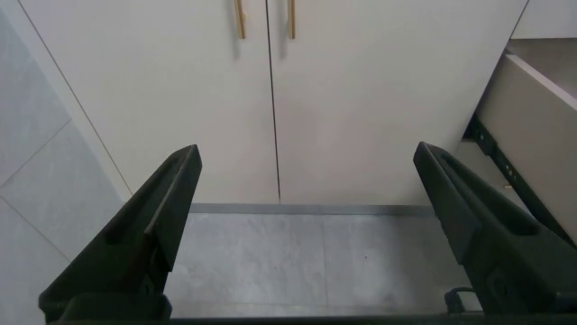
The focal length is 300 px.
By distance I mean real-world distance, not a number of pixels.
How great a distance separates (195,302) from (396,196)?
58.7cm

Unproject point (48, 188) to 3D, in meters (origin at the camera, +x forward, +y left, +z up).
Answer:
(0.572, 0.476, -0.041)

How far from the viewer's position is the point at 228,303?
0.73 m

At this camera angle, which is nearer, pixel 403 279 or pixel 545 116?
pixel 545 116

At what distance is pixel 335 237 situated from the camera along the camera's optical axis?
2.838 feet

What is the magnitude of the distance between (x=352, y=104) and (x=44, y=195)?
635 mm

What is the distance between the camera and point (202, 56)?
20.86 inches

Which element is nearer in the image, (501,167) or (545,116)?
(545,116)

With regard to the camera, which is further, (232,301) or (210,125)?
(232,301)

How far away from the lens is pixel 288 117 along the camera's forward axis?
62.3 cm

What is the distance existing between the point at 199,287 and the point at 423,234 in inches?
25.49

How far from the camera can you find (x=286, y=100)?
23.33 inches

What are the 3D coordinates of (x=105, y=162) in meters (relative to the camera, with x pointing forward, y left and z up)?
(0.710, 0.446, 0.013)

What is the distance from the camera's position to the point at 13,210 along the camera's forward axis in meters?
0.51

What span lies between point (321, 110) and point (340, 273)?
44.5 cm

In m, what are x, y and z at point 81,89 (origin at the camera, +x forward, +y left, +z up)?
(0.577, 0.412, 0.154)

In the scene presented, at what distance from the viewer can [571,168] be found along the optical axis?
40.6 centimetres

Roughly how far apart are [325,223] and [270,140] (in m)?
0.36

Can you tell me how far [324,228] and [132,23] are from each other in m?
0.69

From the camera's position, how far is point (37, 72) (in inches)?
21.28

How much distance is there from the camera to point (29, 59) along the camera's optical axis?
0.52 meters

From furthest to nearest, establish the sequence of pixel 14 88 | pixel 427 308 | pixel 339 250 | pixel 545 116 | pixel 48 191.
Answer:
pixel 339 250 > pixel 427 308 > pixel 48 191 > pixel 14 88 > pixel 545 116

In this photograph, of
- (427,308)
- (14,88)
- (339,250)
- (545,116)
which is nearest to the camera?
(545,116)
